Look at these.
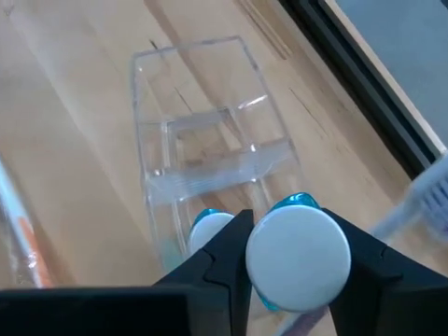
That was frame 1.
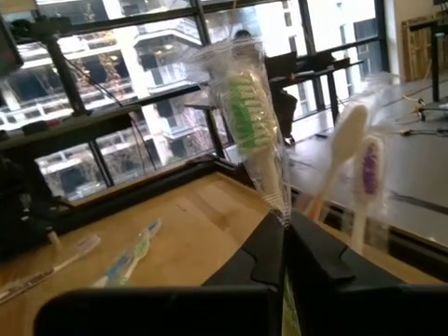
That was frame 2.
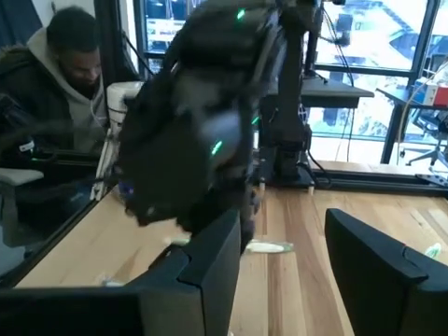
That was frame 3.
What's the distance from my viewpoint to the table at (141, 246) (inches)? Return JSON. {"value_in": 18.5}
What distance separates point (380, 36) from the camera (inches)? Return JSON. {"value_in": 119.6}
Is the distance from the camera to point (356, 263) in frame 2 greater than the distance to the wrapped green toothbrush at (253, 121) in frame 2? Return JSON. {"value": false}
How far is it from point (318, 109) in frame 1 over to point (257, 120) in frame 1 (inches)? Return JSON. {"value_in": 1.9}
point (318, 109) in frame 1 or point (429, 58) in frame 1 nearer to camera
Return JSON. {"value": "point (318, 109) in frame 1"}
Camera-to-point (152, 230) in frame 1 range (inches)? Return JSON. {"value_in": 7.9}
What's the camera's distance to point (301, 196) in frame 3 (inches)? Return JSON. {"value_in": 24.5}
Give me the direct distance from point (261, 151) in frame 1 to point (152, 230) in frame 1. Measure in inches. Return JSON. {"value_in": 3.5}
